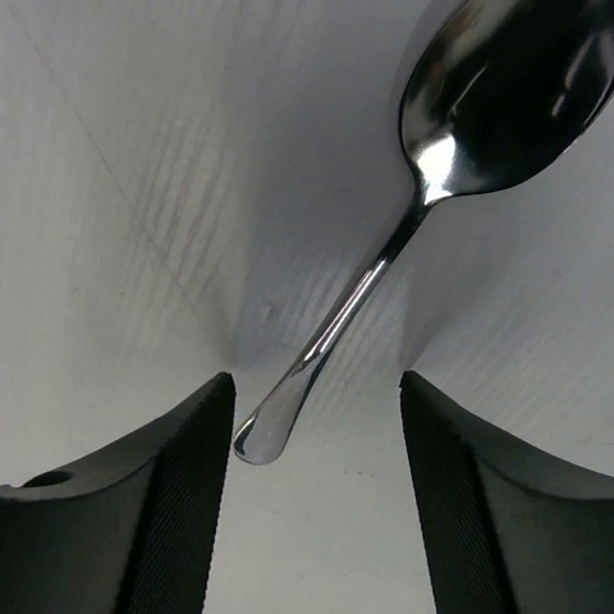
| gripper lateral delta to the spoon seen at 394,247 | 1.9 centimeters right |
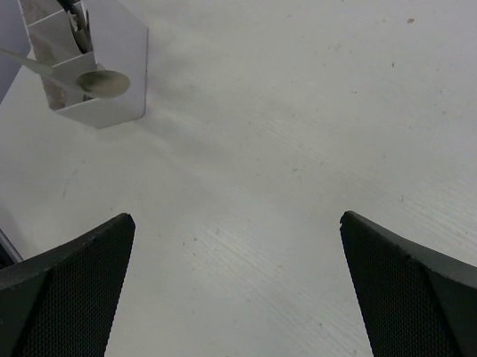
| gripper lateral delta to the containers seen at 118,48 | 14.8 centimeters left |
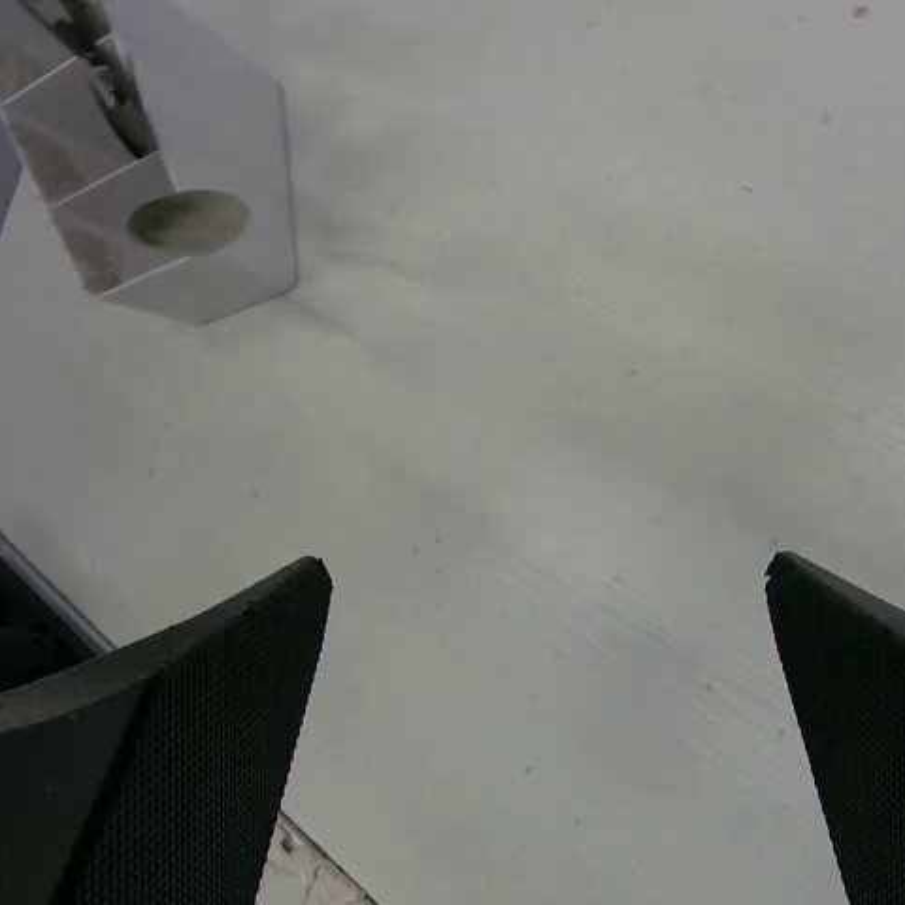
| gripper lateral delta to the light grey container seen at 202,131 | 18.7 centimeters left |
